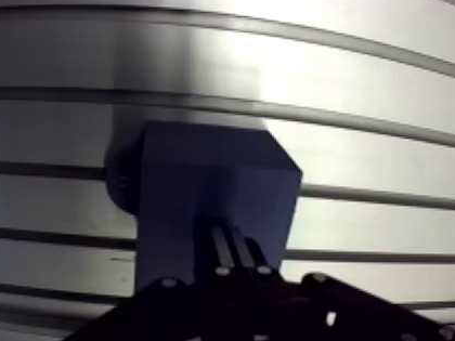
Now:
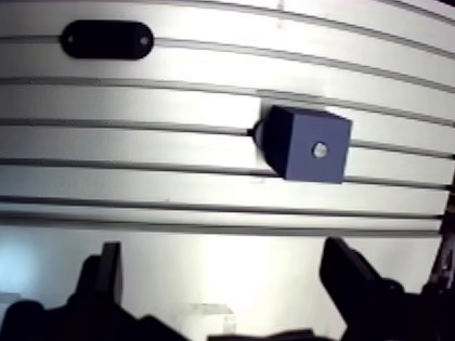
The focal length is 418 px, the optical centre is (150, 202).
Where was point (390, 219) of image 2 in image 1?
hidden
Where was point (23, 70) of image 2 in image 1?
out of view
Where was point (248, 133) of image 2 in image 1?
[98, 176]
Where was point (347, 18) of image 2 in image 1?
out of view
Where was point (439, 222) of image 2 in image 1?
out of view
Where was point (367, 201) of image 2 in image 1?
hidden
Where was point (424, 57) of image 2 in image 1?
out of view
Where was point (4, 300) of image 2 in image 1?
out of view
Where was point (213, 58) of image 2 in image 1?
[18, 36]
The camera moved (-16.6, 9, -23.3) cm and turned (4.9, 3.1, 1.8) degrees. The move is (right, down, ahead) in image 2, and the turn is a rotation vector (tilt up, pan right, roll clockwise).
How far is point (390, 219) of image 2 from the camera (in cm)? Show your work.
Match in image 1: hidden, so can't triangulate
Depth by eye ≈ 54.3 cm
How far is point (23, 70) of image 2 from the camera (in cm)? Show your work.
Match in image 1: out of view, so can't triangulate
Depth by eye ≈ 45.5 cm
